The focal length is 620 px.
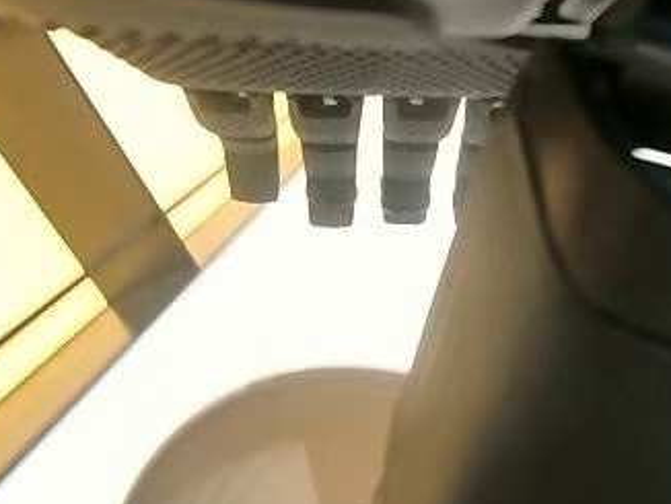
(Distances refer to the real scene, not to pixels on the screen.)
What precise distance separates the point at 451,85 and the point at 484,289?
0.098ft

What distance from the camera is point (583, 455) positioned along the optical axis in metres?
0.058

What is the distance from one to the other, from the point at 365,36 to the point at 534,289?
0.109 ft

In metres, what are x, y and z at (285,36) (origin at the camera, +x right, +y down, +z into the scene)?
(-0.006, -0.024, 0.072)

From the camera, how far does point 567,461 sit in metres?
0.059

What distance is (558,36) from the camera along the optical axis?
0.062m

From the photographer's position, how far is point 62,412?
0.481 meters

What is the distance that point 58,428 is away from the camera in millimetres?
461

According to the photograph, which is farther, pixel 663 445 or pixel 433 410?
pixel 433 410

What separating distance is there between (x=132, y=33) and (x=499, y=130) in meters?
0.043

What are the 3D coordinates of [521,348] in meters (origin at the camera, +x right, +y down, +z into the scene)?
(0.018, 0.010, 0.059)

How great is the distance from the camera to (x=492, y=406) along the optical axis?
63mm

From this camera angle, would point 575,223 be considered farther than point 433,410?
No

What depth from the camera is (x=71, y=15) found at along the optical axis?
0.226 feet

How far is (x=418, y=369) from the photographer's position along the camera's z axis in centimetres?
8.4

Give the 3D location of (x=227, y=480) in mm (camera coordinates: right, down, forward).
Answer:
(-34, 73, 203)

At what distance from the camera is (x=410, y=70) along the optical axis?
3.06 inches

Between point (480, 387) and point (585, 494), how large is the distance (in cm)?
1.4

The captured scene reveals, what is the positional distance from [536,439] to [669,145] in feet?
0.100
